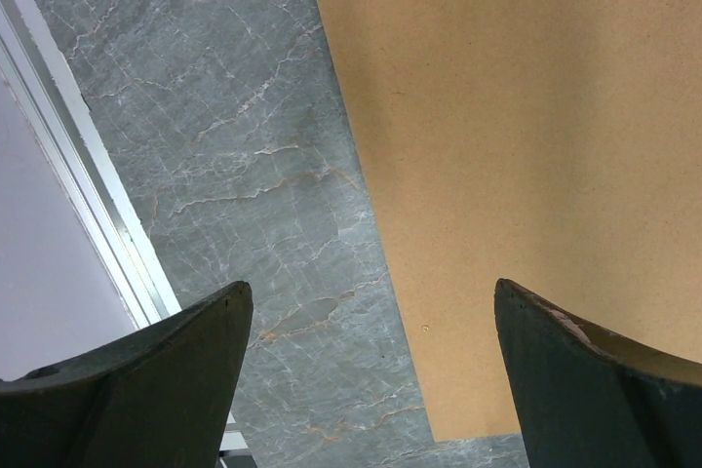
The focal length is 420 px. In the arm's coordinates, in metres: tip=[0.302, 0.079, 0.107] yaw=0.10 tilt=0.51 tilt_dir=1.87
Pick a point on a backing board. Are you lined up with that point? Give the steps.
Backing board: pixel (591, 146)
Going straight down, the gripper lands at: (390, 204)
Offset right in the picture ≈ 0.103 m
Offset up in the picture ≈ 0.035 m
Picture right, in the arm's axes = (cos(yaw), sin(yaw)) = (cos(0.10), sin(0.10)) = (0.995, 0.100)
Picture up, in the arm's axes = (-sin(yaw), cos(yaw)) = (-0.100, 0.995)
Move = offset right × picture right + offset up × picture up = 0.103 × (0.995, 0.100) + 0.035 × (-0.100, 0.995) = (0.099, 0.045) m
Target = tip + move = (0.302, 0.079) + (0.099, 0.045) = (0.401, 0.124) m
Distance to move = √(0.099² + 0.045²) = 0.109 m
Lined up (within 0.02 m)? 0.109 ≥ 0.02, so no
